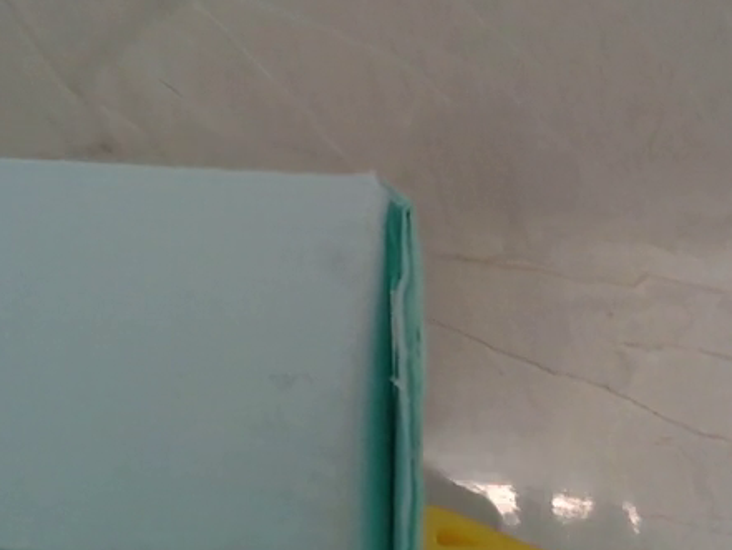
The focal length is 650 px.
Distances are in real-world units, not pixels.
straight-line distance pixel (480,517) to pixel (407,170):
9.4 cm
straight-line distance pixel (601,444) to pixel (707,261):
5.2 cm
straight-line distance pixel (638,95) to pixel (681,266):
4.2 cm
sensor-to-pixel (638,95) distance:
14.9 cm
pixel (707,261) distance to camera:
15.3 cm
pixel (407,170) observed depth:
16.0 cm
